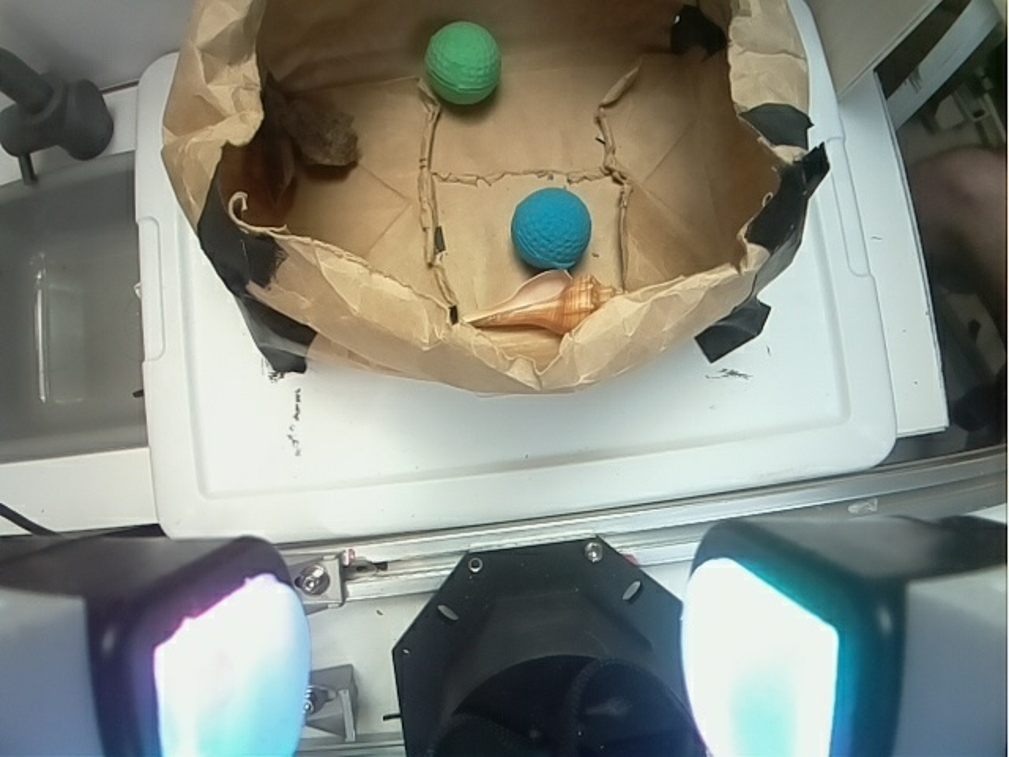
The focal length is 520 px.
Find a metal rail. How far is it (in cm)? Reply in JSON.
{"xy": [661, 527], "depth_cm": 27.5}
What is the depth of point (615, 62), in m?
0.294
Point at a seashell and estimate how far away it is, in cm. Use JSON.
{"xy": [544, 303], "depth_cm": 27.4}
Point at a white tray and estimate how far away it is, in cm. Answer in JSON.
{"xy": [521, 443], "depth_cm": 28.3}
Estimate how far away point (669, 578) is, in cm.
27.4
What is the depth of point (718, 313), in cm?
17.1
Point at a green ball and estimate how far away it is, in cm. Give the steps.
Pixel: (464, 62)
Edges: (424, 63), (500, 63)
Apparent size = 500 − 424 = 76 px
Physical size ≈ 4.0 cm
Distance = focal length × physical size ÷ apparent size = 520 × 4.0 ÷ 76 = 27.4 cm
